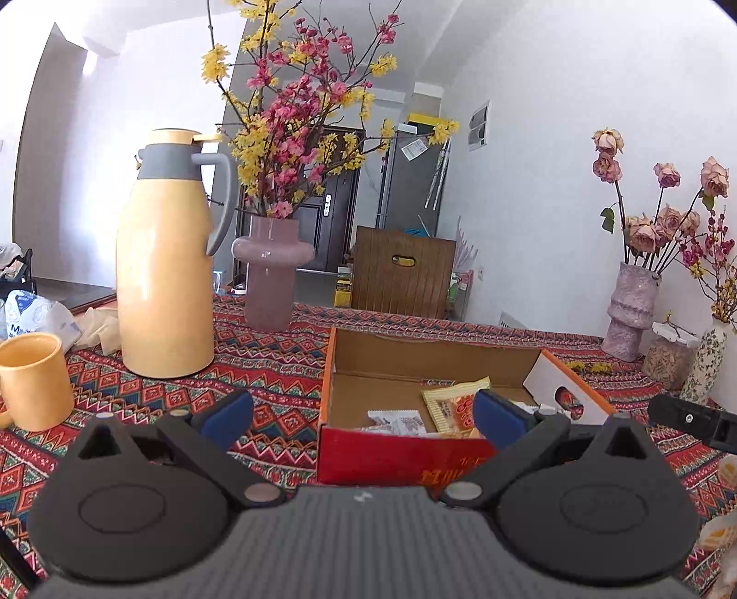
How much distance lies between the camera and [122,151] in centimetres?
219.1

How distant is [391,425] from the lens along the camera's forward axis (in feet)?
1.170

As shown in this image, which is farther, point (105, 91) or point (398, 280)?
point (105, 91)

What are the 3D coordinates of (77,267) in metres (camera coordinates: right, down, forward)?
(-2.766, -0.387, 2.442)

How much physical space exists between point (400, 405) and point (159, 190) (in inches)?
15.54

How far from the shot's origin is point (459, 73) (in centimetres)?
267.3

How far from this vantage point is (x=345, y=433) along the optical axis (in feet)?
0.808

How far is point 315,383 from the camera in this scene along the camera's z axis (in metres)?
0.442

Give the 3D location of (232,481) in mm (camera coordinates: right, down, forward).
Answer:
(-27, 36, 61)

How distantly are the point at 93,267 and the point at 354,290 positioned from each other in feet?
9.028

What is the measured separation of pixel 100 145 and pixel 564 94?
136.23 inches

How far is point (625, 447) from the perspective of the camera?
68 mm

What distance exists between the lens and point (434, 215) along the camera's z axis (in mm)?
3146

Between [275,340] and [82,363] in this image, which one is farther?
[275,340]

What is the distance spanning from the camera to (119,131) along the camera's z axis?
2.133 metres

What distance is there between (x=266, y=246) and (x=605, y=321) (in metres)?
1.052

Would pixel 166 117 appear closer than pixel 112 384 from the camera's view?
No
